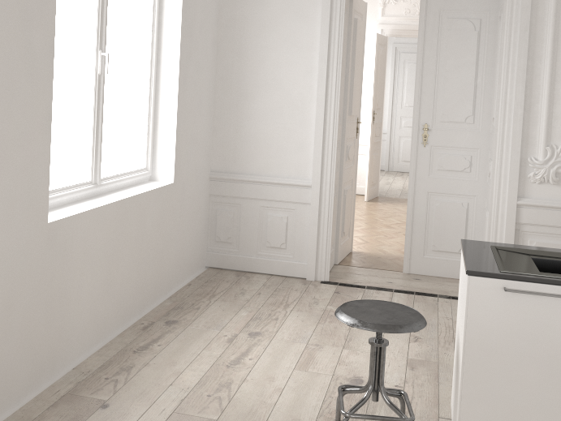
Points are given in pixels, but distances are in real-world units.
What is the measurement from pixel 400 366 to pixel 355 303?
1.05 meters

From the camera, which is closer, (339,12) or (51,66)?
(51,66)

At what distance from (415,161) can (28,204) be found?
3756mm

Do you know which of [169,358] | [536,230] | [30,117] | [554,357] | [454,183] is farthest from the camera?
[454,183]

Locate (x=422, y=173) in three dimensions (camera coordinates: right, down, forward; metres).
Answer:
(1.22, -0.32, 6.24)

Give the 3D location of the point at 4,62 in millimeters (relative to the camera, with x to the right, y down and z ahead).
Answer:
(-1182, -628, 2972)

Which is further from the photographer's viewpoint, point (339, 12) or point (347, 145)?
point (347, 145)

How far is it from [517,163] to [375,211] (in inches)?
165

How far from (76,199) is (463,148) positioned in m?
3.42

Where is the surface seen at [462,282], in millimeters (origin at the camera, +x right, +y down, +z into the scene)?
(777, 303, 3177)

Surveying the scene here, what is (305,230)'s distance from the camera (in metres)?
5.94

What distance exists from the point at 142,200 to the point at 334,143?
1.82 metres

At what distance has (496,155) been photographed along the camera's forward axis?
18.2ft

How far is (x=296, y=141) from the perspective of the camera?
585 centimetres

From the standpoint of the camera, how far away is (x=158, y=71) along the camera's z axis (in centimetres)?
508

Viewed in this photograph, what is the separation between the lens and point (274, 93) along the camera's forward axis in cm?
583

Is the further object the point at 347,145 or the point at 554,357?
the point at 347,145

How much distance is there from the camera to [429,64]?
6.08 meters

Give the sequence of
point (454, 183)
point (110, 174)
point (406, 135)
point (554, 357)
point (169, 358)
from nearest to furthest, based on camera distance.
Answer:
point (554, 357)
point (169, 358)
point (110, 174)
point (454, 183)
point (406, 135)

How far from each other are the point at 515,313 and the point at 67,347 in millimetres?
2294

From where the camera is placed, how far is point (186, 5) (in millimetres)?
5054

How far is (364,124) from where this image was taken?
35.8 ft

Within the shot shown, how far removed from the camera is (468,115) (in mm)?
6075
